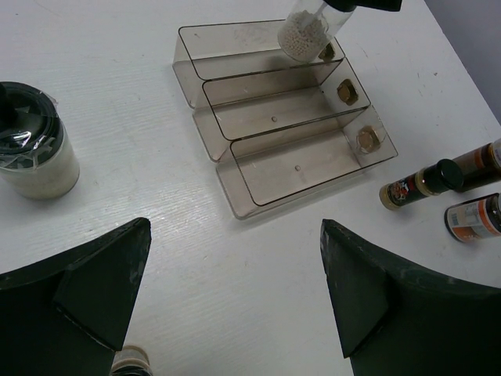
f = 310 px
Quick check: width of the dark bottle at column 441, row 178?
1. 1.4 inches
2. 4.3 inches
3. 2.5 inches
1
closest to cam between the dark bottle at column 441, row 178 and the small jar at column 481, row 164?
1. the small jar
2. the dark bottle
2
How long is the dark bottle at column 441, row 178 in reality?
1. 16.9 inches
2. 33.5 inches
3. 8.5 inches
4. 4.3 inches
4
